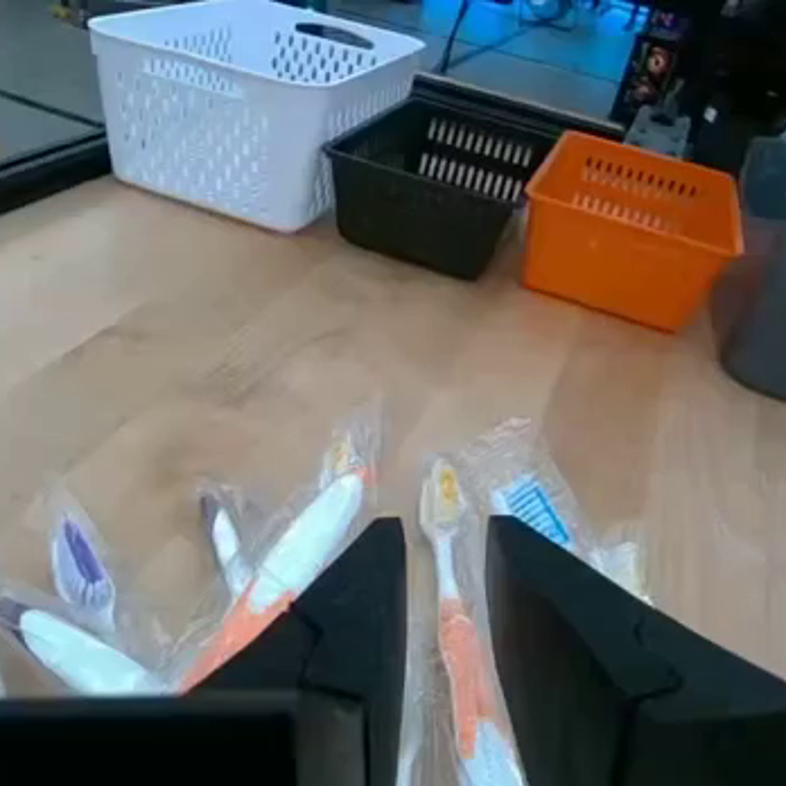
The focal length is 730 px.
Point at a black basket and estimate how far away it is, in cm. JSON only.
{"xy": [461, 147], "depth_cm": 50.7}
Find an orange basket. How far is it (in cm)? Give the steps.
Pixel: (635, 238)
Edge pixels: (531, 206), (727, 261)
Apparent size = sqrt((727 - 531)**2 + (261 - 206)**2) = 204 px
Physical size ~ 10.0 cm
Distance from the camera = focal length * physical size / apparent size = 730 * 10.0 / 204 = 35.8 cm
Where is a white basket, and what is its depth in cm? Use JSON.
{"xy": [236, 89], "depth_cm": 37.4}
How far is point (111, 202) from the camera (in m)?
0.418
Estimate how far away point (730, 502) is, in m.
0.292
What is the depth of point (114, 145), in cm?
42.4
